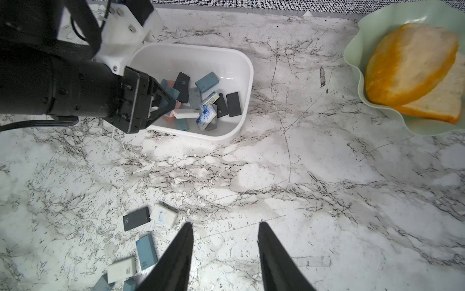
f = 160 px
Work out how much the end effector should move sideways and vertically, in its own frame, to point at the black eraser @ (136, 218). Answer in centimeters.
Left by 16.5cm; down by 16.1cm
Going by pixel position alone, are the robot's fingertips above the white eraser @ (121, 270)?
Yes
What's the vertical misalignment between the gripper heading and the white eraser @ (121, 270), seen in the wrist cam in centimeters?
Down by 21.6cm
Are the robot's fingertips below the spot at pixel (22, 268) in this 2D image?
No
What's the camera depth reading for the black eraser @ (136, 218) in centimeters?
Approx. 29.5cm
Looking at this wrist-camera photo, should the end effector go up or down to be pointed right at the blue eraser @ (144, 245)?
Down
